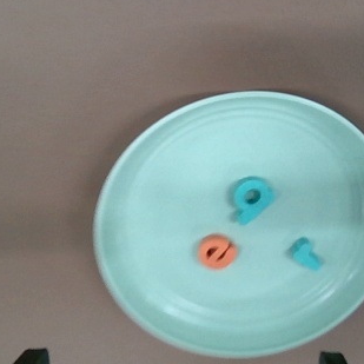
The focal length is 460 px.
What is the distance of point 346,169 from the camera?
0.290 m

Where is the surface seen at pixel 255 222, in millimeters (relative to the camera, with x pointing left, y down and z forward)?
(-51, 28, 315)

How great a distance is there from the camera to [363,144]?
27.3cm

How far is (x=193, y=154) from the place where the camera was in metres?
0.294

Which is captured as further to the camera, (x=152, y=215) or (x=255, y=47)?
(x=152, y=215)

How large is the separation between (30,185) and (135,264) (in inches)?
3.52

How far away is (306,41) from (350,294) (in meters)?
0.179

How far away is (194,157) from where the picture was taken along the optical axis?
0.968 ft

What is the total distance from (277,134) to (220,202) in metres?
0.059

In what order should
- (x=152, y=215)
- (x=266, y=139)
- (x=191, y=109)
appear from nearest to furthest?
(x=191, y=109)
(x=266, y=139)
(x=152, y=215)

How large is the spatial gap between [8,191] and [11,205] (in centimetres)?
1.1

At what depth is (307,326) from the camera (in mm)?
331

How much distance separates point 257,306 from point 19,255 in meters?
0.179

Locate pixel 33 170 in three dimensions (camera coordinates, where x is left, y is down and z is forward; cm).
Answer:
(9.8, -0.8, 31.1)

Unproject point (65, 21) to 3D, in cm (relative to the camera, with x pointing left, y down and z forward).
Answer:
(6.8, -9.3, 27.4)

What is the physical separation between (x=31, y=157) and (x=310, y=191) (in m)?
0.187

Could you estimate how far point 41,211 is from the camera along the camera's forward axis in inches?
12.71

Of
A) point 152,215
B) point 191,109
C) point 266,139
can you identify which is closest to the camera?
point 191,109

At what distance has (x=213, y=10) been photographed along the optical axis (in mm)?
268

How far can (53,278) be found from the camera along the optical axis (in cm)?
34.4

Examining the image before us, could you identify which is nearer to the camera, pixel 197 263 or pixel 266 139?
pixel 266 139

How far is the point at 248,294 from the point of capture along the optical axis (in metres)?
0.338

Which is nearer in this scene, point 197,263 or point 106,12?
point 106,12
